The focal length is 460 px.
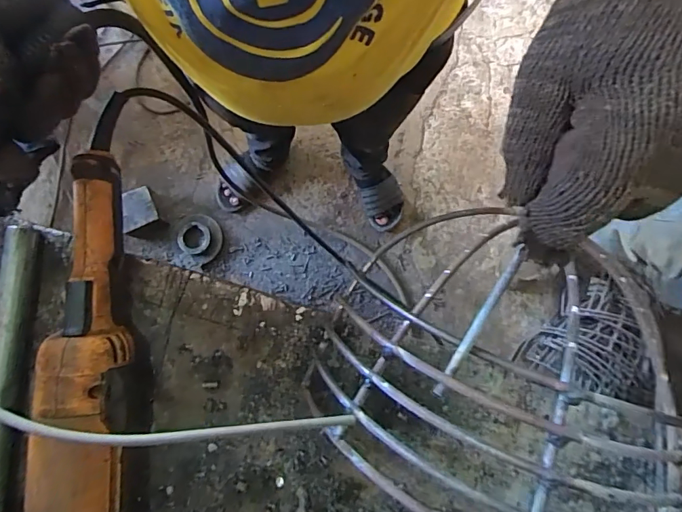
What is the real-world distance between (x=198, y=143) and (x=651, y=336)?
3.944ft

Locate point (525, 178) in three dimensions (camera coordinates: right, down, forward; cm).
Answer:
(8.2, -3.6, 21.3)

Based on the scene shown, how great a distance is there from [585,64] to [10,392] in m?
0.40

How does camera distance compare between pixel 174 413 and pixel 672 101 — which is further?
pixel 174 413

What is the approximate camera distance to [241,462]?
0.35 m

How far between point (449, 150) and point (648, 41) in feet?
3.80

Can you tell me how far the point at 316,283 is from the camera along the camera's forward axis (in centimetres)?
123.1

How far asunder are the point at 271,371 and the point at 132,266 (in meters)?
0.14

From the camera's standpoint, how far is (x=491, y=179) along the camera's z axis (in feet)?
4.19

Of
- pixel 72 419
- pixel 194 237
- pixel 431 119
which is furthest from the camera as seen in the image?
pixel 431 119

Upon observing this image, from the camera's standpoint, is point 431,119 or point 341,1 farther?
point 431,119

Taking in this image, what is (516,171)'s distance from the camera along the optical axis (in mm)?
215

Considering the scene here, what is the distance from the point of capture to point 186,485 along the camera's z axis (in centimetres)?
34.6

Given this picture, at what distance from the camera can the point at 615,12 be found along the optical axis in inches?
6.62

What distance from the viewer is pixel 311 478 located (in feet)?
1.15

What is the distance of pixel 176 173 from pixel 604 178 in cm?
119.6

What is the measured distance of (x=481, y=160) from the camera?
50.74 inches

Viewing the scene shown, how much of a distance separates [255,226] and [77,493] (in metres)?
0.98

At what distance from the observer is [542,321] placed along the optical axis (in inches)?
49.03

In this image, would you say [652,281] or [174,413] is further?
[652,281]

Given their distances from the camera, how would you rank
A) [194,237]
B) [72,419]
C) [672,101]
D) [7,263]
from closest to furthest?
1. [672,101]
2. [72,419]
3. [7,263]
4. [194,237]

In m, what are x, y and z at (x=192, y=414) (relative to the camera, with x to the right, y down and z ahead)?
(-0.113, 0.118, 0.351)

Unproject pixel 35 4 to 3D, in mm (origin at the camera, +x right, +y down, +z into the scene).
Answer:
(-193, -159, 257)
